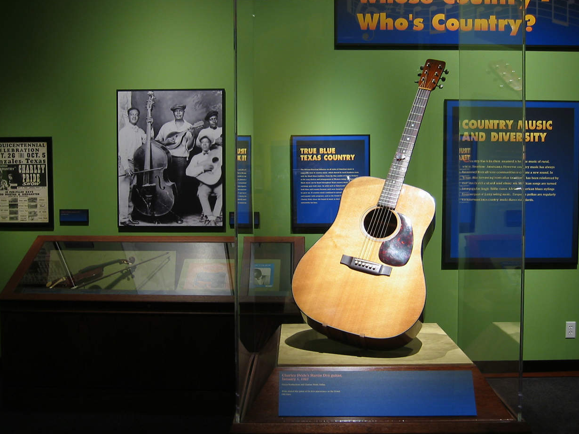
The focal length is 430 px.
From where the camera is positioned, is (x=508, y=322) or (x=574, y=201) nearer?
(x=508, y=322)

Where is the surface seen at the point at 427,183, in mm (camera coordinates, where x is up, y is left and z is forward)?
(105, -434, 1340)

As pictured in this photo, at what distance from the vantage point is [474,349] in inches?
54.6

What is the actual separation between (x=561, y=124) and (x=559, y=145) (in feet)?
0.37

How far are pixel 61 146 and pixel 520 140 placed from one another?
221 centimetres

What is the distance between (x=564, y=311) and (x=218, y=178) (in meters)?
1.97

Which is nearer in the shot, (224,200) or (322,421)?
(322,421)

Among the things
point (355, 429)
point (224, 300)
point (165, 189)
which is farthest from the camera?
point (165, 189)

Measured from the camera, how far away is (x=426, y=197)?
134 cm

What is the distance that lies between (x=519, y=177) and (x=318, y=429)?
3.00 feet

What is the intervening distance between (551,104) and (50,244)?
8.85ft

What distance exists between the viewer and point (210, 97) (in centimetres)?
226

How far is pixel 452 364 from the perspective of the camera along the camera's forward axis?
1274mm

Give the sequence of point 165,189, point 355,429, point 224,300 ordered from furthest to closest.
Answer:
point 165,189
point 224,300
point 355,429

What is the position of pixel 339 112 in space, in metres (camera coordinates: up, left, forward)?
(0.33, -0.16, 1.32)

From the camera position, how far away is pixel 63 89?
2298 millimetres

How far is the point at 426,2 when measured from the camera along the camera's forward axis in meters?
1.29

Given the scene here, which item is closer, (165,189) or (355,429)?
(355,429)

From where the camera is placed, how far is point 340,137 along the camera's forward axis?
1316mm

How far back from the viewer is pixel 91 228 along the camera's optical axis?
2.33 meters

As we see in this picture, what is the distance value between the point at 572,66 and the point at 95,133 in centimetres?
255

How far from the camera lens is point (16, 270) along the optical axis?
6.90ft

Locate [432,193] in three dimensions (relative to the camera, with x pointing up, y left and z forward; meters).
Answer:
(0.08, -0.45, 1.36)
